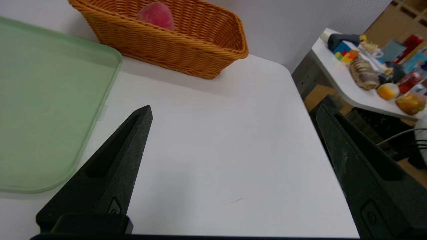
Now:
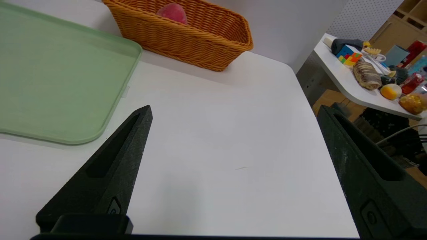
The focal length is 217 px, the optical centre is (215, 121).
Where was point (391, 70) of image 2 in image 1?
[387, 67]
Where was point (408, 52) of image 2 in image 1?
[405, 47]
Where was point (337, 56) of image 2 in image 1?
[334, 52]
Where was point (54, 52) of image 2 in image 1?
[14, 66]
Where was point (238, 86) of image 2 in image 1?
[232, 96]
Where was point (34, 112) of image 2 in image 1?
out of view
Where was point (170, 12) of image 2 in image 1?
[154, 13]
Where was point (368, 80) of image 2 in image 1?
[365, 80]
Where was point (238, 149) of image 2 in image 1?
[233, 176]
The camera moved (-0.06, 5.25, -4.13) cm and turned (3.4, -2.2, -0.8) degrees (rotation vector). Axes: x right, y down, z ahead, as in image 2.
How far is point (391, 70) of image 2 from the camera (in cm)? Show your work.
Match in image 1: (387, 67)
Lens distortion: small
Corrected for the turn = (387, 67) rotated by (-3.4, 2.2, 0.8) degrees = (399, 81)
Disparity in y = 81 - 70 = 11 px
Pixels from centre = 81 - 121 = -40 px
Depth = (focal length · move down - pixels from centre · move ahead) / disparity = (217 · 5.25 - (-40) · (-4.13)) / 11 = (1139.25 - 165.2) / 11 = 974.05 / 11 = 88.5 cm
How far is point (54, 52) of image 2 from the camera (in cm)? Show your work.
Match in image 1: (14, 66)
Lens distortion: small
Corrected for the turn = (14, 66) rotated by (-3.4, 2.2, 0.8) degrees = (32, 79)
Disparity in y = 79 - 52 = 27 px
Pixels from centre = 79 - 121 = -42 px
Depth = (focal length · move down - pixels from centre · move ahead) / disparity = (217 · 5.25 - (-42) · (-4.13)) / 27 = (1139.25 - 173.46) / 27 = 965.79 / 27 = 35.8 cm
